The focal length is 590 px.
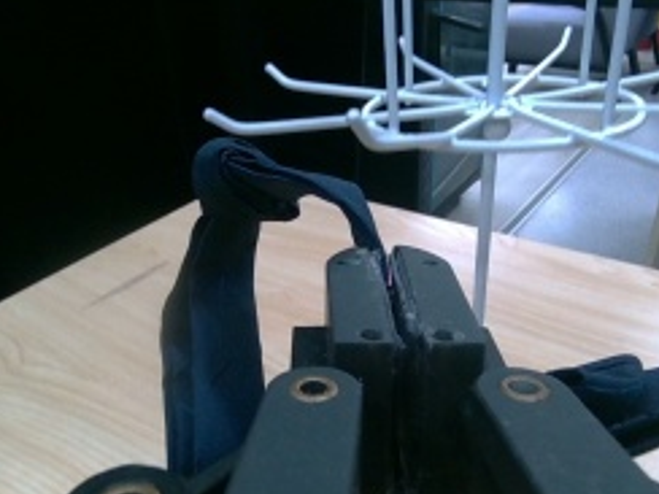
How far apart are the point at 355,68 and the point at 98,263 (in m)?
0.97

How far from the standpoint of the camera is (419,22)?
4.662 ft

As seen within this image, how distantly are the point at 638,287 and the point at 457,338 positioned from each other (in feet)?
1.46

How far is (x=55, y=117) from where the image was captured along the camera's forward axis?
106.1cm

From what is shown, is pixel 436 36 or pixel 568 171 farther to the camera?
pixel 568 171

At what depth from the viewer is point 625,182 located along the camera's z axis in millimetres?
2141

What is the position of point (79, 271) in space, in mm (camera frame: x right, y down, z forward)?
(-224, 22, 529)

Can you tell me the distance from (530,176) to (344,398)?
2.30 meters

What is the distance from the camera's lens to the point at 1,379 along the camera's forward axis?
0.40m

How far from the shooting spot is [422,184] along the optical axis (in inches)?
64.36

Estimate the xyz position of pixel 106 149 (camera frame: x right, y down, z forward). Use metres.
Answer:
(-0.440, -0.192, 1.171)

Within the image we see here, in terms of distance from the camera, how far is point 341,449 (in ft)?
0.20

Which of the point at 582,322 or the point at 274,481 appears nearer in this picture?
the point at 274,481

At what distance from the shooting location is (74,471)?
33.1 cm

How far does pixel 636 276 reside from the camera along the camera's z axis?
47.7cm

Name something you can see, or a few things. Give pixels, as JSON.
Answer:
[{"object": "strap", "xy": [212, 309]}]

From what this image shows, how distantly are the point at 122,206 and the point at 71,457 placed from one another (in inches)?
38.17
